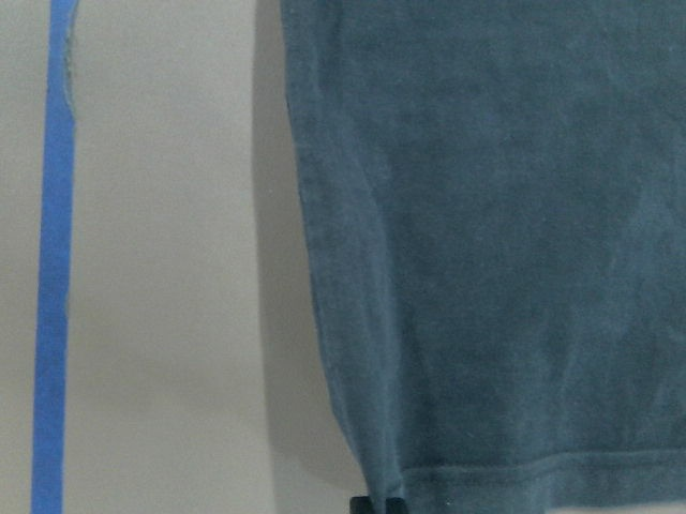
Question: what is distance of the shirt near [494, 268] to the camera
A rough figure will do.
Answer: ~19 centimeters

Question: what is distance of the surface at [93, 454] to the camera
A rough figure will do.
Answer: ~17 centimeters

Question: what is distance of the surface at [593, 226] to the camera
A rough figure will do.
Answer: ~19 centimeters

